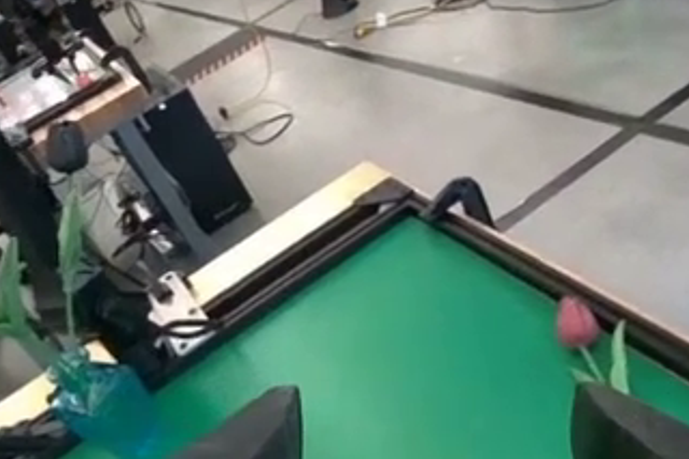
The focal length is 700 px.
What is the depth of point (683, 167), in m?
2.049
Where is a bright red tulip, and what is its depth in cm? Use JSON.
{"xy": [575, 324], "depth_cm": 59.2}
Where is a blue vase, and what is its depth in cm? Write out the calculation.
Pixel: (102, 401)
Endpoints: (49, 369), (158, 436)
Span in pixels = √((158 − 49)² + (436 − 369)²) = 128 px
Actual span ≈ 12.8 cm
Depth = focal length × actual span ÷ span in pixels = 700 × 12.8 ÷ 128 = 70.0 cm
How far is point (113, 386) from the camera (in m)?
0.680
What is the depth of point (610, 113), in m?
2.409
